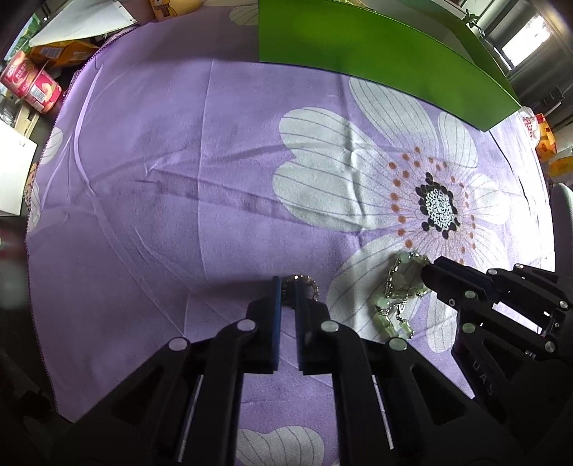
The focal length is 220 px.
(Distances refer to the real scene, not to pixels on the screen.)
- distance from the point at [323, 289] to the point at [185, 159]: 124 millimetres
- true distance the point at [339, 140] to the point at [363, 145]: 19 millimetres
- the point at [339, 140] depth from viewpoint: 146 millimetres
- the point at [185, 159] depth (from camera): 133 millimetres
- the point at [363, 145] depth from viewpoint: 147 millimetres
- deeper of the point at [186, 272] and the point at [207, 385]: The point at [186, 272]
